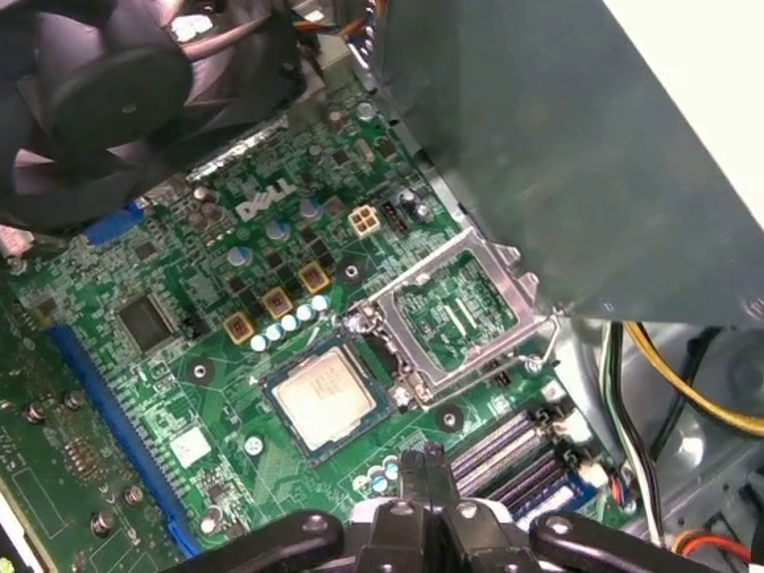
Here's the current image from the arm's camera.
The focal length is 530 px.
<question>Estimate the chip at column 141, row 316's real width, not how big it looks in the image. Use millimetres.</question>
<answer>15 mm</answer>
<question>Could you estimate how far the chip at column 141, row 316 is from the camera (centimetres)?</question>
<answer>21.4 cm</answer>
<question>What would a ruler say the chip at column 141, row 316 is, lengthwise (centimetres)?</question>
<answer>2.1 cm</answer>
